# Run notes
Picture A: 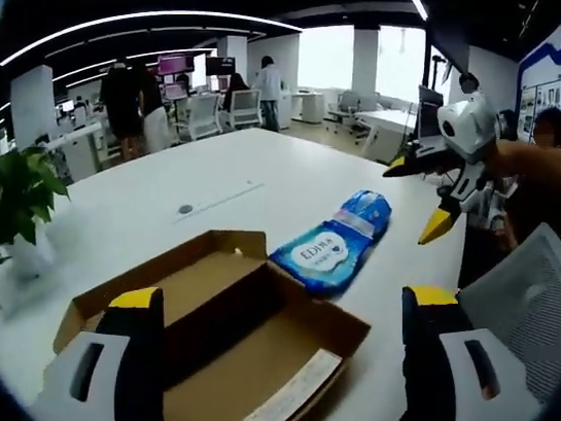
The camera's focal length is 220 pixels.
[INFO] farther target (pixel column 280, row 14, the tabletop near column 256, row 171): pixel column 280, row 14
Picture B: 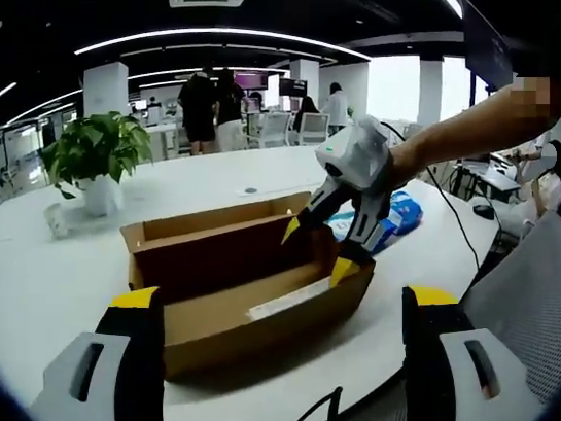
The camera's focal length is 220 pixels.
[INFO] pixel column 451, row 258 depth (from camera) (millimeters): 361
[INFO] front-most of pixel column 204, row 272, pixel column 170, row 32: pixel column 204, row 272
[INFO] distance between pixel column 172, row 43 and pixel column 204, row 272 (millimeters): 5497
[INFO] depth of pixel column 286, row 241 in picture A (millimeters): 435
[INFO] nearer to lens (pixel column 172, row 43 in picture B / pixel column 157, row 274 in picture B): pixel column 157, row 274 in picture B
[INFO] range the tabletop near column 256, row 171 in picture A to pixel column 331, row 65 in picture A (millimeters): 5309
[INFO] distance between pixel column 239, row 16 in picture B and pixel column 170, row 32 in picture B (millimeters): 1340
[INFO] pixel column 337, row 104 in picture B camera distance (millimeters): 3467
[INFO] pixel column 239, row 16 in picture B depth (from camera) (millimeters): 2839
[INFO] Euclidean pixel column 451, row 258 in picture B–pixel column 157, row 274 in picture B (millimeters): 559
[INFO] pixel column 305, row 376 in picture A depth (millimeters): 171
